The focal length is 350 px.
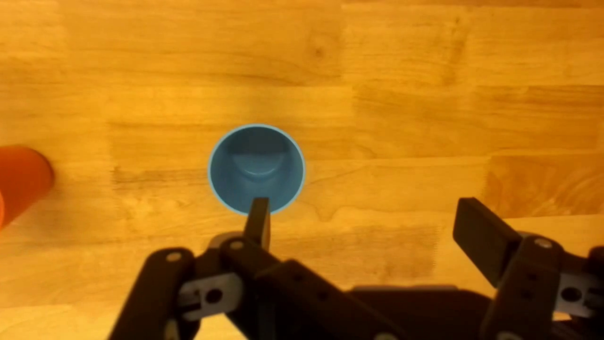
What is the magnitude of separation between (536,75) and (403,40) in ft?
0.478

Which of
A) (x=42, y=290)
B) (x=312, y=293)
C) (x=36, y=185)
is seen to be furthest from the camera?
(x=42, y=290)

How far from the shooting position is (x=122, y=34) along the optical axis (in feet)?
1.016

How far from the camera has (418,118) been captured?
35.4 centimetres

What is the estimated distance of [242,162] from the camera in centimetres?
34.7

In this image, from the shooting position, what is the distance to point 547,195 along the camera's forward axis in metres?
0.390

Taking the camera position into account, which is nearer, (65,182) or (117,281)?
(65,182)

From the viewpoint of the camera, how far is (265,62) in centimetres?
32.7

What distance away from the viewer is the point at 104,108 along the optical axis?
0.325m

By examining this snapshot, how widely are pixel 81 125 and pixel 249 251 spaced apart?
0.298 meters

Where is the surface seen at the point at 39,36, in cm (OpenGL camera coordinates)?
(-23.1, 11.9, -30.4)

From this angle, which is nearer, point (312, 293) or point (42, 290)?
point (312, 293)

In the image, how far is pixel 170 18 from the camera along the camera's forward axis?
31.0 cm

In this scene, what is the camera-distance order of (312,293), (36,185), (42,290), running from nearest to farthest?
(312,293)
(36,185)
(42,290)

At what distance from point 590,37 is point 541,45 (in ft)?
0.169

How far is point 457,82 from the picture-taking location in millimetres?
348

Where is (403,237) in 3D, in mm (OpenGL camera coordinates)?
(112, -74, -388)

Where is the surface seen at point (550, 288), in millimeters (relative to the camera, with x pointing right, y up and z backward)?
(62, -29, -87)

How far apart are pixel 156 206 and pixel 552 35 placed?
0.433 m

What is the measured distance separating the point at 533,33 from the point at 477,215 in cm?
29.6

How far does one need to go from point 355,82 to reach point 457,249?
0.736 ft

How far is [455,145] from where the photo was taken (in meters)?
0.365
